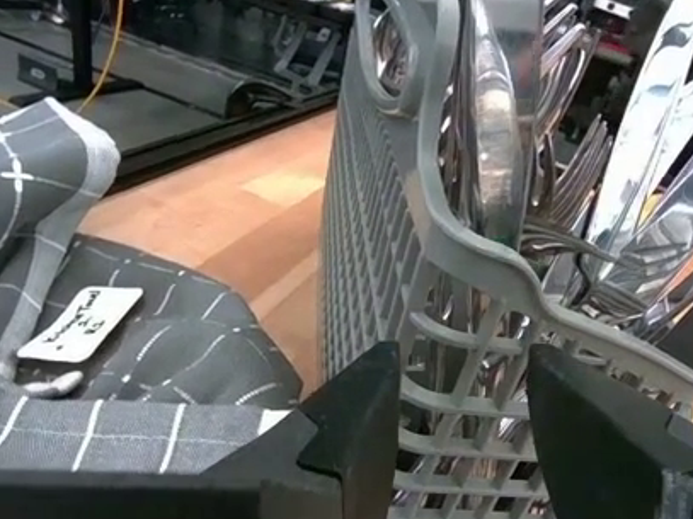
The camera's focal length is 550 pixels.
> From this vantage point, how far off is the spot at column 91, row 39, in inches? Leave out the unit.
124.7
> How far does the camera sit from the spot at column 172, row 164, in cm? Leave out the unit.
48.5
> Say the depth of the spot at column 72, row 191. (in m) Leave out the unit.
0.284
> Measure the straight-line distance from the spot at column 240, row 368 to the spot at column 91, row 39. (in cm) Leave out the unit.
347.3
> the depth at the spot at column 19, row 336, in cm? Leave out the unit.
25.2
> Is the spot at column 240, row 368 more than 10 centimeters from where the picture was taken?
Yep
